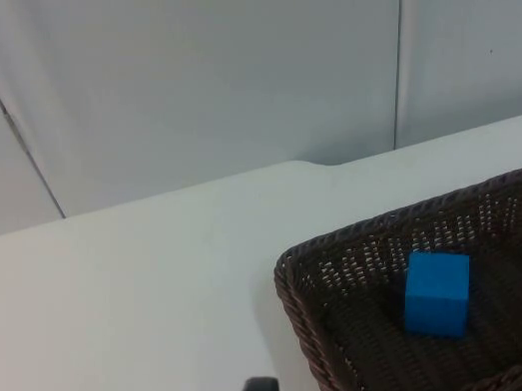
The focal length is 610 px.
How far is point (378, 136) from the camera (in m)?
0.735
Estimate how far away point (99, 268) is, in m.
0.636
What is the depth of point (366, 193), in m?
0.672
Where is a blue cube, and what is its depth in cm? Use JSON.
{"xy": [436, 298], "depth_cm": 48.9}
